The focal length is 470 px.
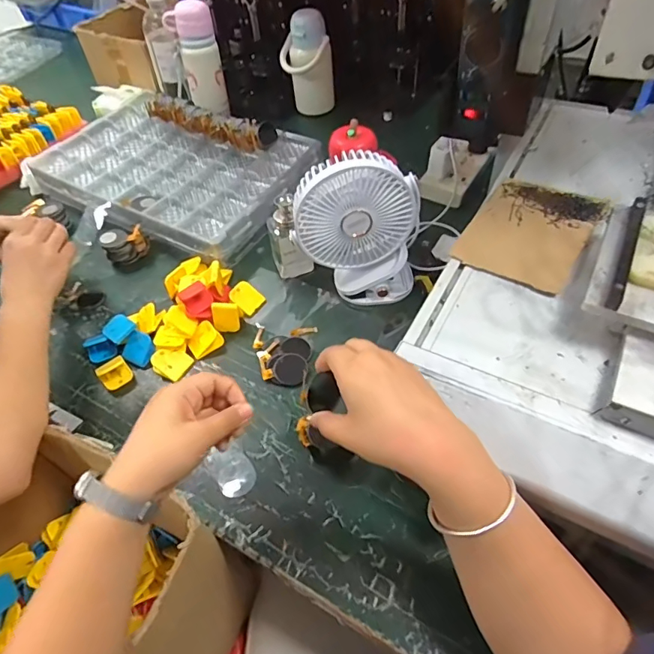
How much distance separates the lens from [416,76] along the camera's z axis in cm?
99.0

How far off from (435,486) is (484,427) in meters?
0.09

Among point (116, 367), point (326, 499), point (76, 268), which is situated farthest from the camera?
point (76, 268)

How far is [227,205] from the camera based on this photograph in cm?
75.2

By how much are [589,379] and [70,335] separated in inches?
24.84

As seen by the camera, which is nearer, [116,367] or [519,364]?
[519,364]

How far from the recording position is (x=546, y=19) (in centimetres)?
51.9

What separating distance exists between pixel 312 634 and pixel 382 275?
0.45m

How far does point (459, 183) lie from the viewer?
0.77 metres

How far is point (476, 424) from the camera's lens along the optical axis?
1.241 ft

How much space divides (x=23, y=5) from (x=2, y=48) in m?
0.19

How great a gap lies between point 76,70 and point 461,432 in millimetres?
1538

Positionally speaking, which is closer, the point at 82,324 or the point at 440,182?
the point at 82,324

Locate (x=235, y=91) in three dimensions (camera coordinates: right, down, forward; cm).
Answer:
(-20.9, -53.5, 106.6)

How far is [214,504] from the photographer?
1.598 feet

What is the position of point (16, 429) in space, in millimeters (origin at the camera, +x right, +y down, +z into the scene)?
(-301, 99, 455)

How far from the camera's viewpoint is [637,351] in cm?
35.8

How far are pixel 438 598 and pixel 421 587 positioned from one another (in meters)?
0.02

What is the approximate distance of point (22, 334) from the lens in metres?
0.52

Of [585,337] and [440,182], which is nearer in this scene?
[585,337]

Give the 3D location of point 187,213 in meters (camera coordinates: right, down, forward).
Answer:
(-0.223, -0.181, 0.745)

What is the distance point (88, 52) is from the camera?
1.05m

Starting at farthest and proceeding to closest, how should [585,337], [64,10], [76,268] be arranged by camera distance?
1. [64,10]
2. [76,268]
3. [585,337]
